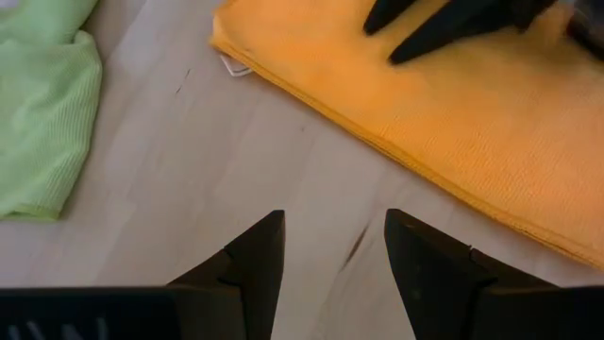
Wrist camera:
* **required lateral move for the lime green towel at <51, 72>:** left
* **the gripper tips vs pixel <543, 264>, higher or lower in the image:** higher
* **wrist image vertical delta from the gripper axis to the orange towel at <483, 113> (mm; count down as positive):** -26
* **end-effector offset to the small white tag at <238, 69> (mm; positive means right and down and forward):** (-60, -51, +141)
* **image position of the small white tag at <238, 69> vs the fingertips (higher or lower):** higher
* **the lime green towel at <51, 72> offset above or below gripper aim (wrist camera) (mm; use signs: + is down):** -49
